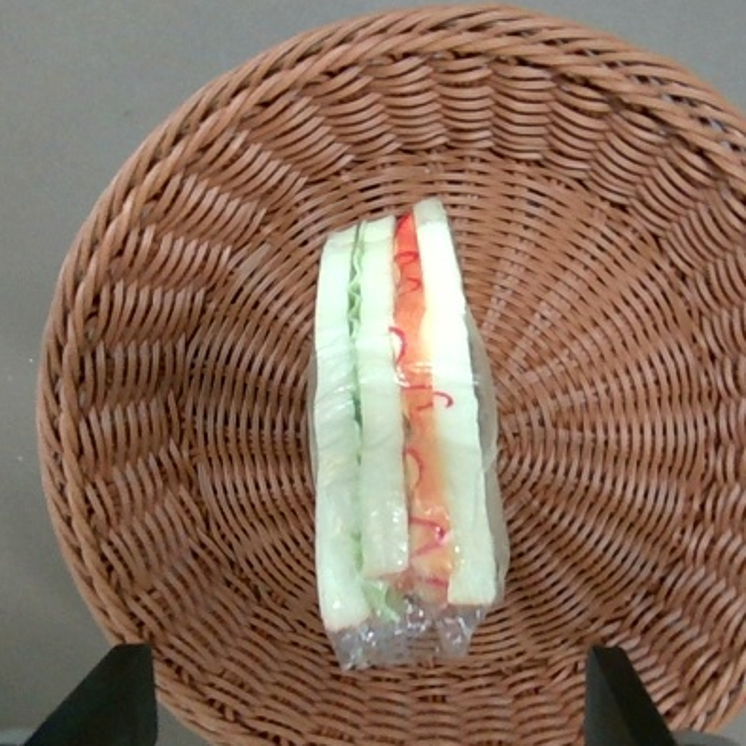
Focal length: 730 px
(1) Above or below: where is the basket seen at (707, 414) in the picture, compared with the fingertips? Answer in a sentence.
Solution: The basket seen at (707, 414) appears above the fingertips in the picture.
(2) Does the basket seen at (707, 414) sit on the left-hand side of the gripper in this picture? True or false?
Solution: False
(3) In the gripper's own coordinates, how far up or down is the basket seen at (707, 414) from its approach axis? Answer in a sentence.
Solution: The TCP, moving up or down in gripper coordinates to center on the basket seen at (707, 414), needs to go 0.034 metres up.
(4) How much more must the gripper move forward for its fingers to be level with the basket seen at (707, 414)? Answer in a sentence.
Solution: The approach-axis offset between the TCP and the basket seen at (707, 414) is 0.137 metres.
